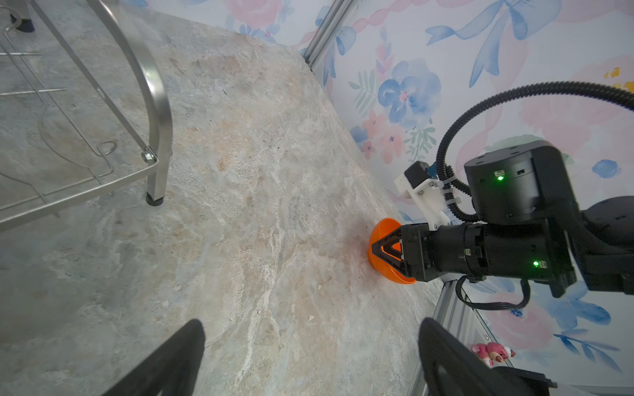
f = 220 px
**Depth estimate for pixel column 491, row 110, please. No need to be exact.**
The distance from the camera to pixel column 491, row 110 comes out to 459 mm.

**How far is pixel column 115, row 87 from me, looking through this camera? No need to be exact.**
The camera depth at pixel column 115, row 87 is 278 mm.

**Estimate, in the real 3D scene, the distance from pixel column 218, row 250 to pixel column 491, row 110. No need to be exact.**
Pixel column 491, row 110 lies at a distance from pixel column 218, row 250 of about 571 mm.

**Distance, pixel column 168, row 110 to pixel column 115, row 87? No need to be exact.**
The vector from pixel column 168, row 110 to pixel column 115, row 87 has a length of 194 mm.

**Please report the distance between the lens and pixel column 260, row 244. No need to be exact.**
Along the camera's viewing axis, pixel column 260, row 244 is 303 mm out.

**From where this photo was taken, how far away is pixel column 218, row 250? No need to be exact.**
From where the picture was taken, pixel column 218, row 250 is about 267 mm away.

